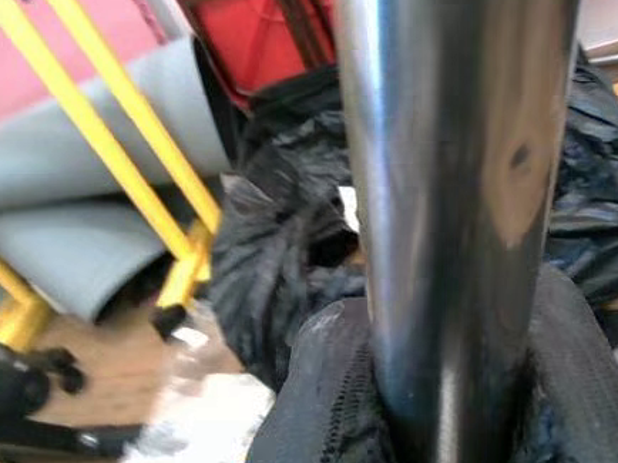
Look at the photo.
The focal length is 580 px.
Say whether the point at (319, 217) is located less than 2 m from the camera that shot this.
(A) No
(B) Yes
B
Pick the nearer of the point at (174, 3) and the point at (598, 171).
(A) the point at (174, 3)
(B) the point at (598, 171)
B
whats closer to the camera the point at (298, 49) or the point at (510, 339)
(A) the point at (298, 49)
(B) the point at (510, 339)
B
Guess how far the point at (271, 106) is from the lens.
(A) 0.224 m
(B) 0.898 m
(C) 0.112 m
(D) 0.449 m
B
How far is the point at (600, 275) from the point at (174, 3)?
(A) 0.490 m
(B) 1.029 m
B
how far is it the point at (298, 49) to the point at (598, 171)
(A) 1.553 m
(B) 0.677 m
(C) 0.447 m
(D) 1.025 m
B
